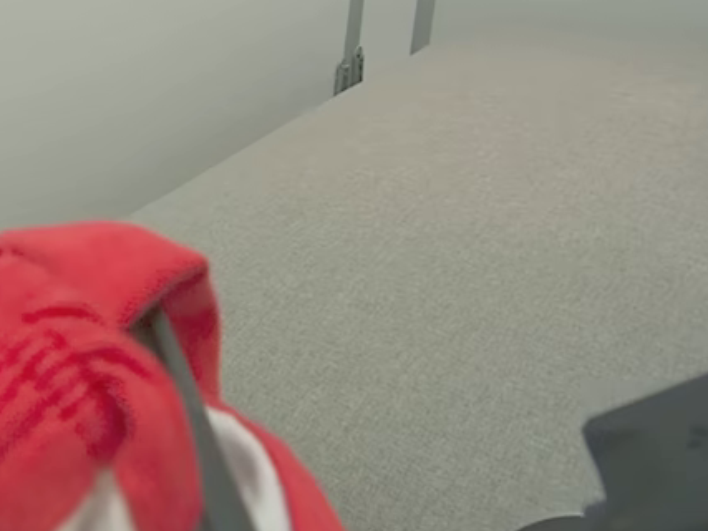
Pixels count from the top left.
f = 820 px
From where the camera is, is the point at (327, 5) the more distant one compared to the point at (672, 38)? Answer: yes
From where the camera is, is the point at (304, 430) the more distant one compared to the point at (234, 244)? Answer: no
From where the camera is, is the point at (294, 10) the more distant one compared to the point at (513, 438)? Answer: yes
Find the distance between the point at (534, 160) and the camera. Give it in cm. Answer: It's 78.2 cm away.
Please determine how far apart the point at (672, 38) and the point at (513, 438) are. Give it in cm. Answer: It's about 96.0 cm.
